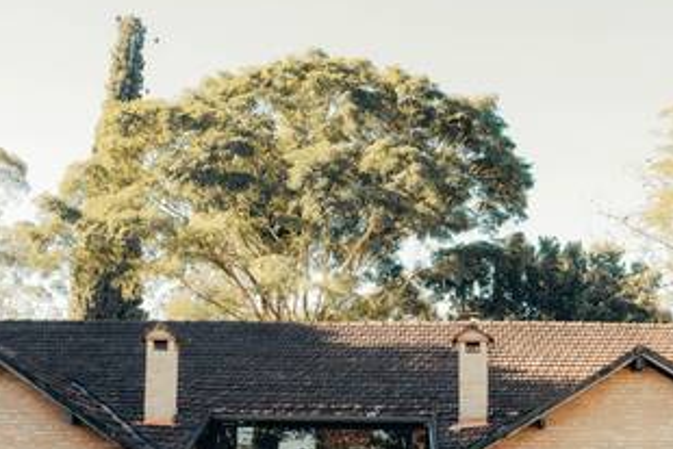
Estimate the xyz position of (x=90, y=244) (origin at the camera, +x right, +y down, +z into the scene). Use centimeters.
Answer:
(-770, 62, 3664)

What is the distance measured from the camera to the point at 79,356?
22.5 metres

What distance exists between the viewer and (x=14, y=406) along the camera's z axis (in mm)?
18577

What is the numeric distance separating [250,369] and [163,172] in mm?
14793

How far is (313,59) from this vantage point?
36.0 meters

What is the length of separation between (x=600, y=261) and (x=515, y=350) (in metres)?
16.2

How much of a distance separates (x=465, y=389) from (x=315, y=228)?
16.1 metres

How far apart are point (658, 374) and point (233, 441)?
804 cm

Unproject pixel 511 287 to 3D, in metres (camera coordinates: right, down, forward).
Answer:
(5.56, 2.00, 36.82)

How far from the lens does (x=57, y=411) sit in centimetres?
1854

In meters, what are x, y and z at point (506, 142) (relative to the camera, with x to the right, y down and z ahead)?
(5.37, -2.59, 36.74)

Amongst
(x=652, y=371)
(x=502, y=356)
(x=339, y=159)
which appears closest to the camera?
(x=652, y=371)

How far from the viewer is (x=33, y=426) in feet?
60.7

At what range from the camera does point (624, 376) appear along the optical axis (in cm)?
1888

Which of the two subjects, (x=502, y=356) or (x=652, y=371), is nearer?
(x=652, y=371)

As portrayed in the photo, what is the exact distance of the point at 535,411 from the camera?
18.2m

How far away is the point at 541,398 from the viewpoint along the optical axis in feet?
67.4

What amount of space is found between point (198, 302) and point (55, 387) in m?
20.3

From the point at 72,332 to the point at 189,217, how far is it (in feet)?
42.4

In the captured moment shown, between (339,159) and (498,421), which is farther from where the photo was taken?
(339,159)

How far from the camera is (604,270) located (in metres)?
37.7

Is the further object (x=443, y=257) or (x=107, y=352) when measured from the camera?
(x=443, y=257)

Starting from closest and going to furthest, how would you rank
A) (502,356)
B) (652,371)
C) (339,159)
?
(652,371)
(502,356)
(339,159)
